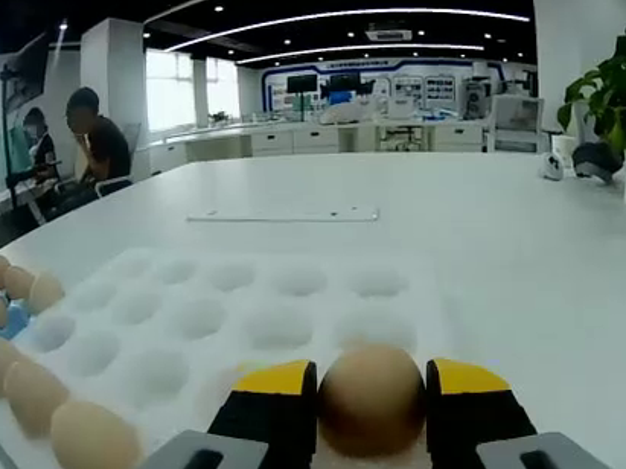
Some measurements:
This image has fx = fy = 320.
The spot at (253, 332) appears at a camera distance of 17 centimeters.
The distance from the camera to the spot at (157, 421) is 11 centimeters.
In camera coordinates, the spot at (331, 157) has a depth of 88 centimeters.
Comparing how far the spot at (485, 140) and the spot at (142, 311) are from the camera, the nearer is the spot at (142, 311).
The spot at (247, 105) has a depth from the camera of 604 centimeters.
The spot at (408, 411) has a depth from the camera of 9 centimeters.
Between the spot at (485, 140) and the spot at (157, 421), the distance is 271 centimeters.
